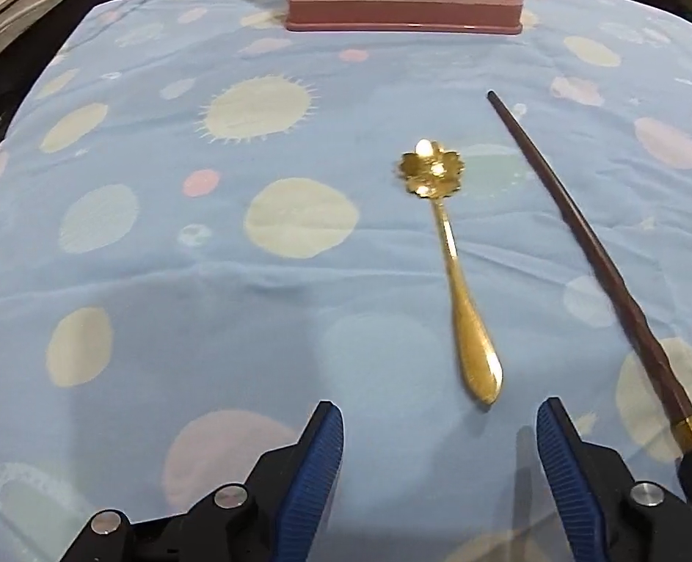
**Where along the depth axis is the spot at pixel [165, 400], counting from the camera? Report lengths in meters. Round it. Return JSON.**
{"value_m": 0.14}

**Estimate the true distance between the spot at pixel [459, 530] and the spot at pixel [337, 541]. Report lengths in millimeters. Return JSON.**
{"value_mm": 35}

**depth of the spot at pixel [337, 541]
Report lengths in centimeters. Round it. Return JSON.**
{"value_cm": 11}

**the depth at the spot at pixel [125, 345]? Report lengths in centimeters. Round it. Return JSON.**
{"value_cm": 16}

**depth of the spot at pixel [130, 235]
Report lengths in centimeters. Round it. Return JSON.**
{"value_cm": 19}

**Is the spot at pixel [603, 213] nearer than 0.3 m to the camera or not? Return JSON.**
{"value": true}

